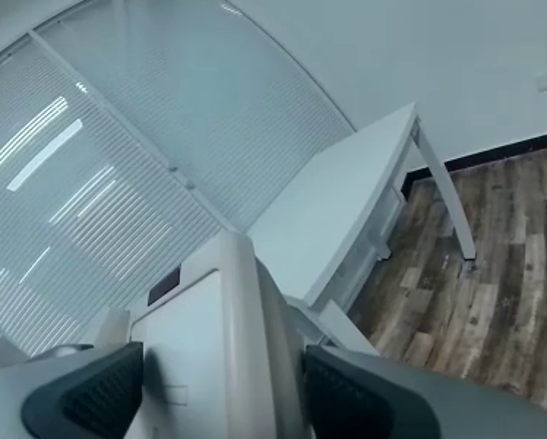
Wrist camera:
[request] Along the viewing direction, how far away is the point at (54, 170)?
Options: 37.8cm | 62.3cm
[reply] 62.3cm
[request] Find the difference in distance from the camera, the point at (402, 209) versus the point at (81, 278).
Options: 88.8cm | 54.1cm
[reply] 88.8cm
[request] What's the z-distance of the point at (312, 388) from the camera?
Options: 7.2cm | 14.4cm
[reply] 7.2cm
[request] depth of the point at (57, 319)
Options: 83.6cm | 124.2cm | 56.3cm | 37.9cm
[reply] 56.3cm
